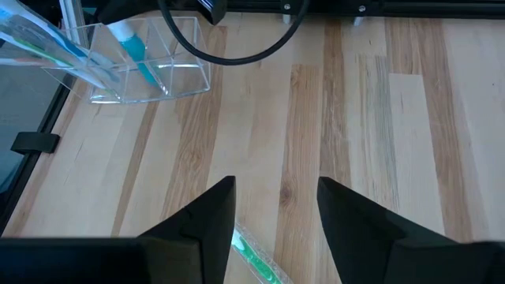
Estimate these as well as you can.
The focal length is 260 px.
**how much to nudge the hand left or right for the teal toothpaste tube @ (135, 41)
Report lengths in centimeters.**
15.1 left

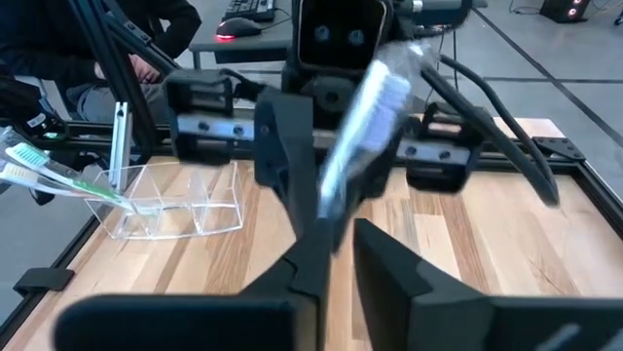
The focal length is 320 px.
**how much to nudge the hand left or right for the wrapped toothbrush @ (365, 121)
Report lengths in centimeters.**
1.1 right

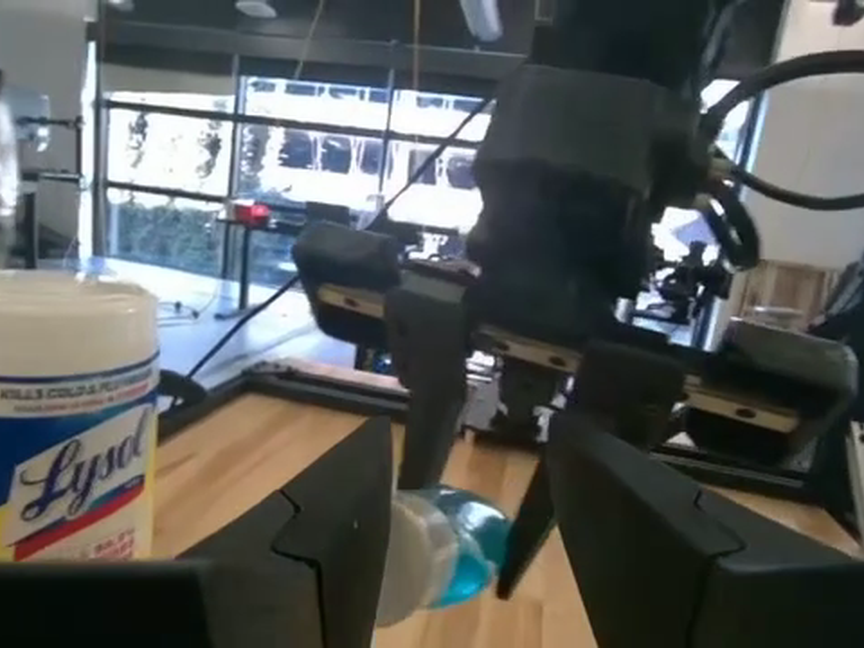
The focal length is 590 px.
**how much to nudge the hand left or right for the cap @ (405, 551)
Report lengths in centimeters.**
1.3 left

